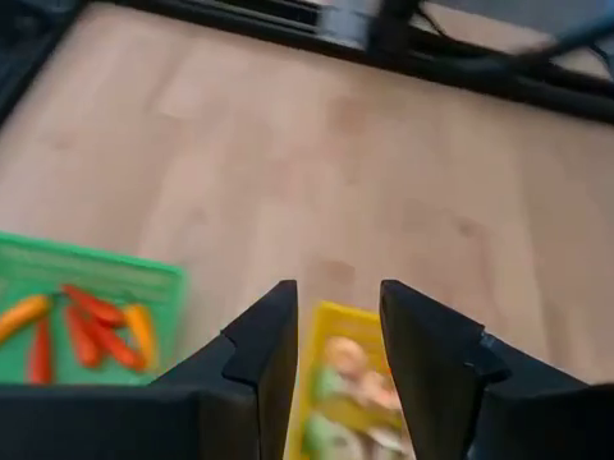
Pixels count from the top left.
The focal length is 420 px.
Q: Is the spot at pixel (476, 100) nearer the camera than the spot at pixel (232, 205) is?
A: no
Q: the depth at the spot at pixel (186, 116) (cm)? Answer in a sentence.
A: From the viewpoint of this photo, the spot at pixel (186, 116) is 42.2 centimetres away.
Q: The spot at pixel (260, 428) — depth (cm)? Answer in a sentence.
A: The spot at pixel (260, 428) has a depth from the camera of 6.1 centimetres.
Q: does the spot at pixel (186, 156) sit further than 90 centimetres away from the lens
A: no
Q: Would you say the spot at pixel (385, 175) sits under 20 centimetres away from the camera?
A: no
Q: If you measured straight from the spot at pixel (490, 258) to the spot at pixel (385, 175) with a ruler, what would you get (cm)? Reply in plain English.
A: Straight-line distance, the spot at pixel (490, 258) to the spot at pixel (385, 175): 13.3 centimetres.
